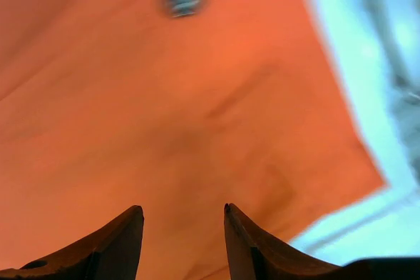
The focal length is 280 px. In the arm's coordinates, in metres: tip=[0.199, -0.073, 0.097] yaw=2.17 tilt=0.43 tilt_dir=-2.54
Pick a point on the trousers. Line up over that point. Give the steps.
Trousers: at (164, 121)
Going straight down, the gripper lands at: (187, 156)
Gap right in the image ≈ -0.016 m
Gap up in the image ≈ 0.028 m
Image right, in the arm's axes = (cos(yaw), sin(yaw)) = (cos(2.17), sin(2.17)) = (-0.564, 0.826)
Image up, in the arm's axes = (-sin(yaw), cos(yaw)) = (-0.826, -0.564)
Move = gap right × image right + gap up × image up = -0.016 × (-0.564, 0.826) + 0.028 × (-0.826, -0.564) = (-0.014, -0.029) m
Goal = tip + move = (0.199, -0.073) + (-0.014, -0.029) = (0.185, -0.102) m
Length of the move = √((-0.014)² + (-0.029)²) = 0.032 m
Lined up before the move (within 0.02 m)? 0.032 ≥ 0.02, so no
